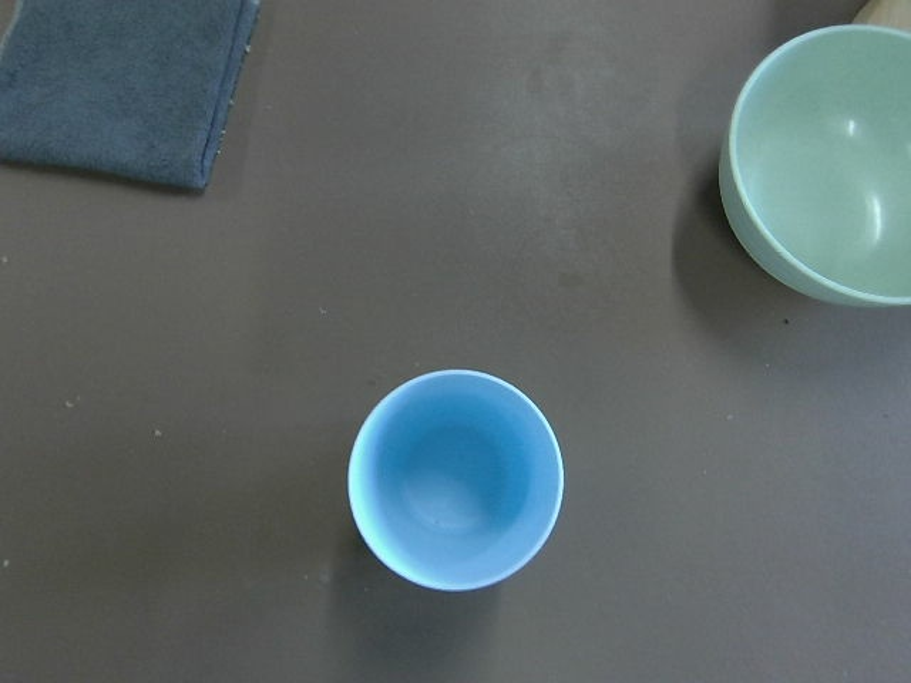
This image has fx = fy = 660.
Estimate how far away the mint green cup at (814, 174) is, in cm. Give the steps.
Actual size ≈ 12.4 cm
Endpoints: (814, 32), (814, 296)
Size in pixels = 296 − 32 = 264 px
Distance from the camera = focal length × actual size ÷ size in pixels = 660 × 12.4 ÷ 264 = 31.0 cm
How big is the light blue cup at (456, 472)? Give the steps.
Actual size ≈ 7.7 cm
Endpoints: (456, 370), (456, 589)
Size in pixels = 589 − 370 = 219 px
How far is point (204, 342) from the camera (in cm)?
32.8
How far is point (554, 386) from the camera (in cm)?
32.7
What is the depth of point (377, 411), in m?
0.24
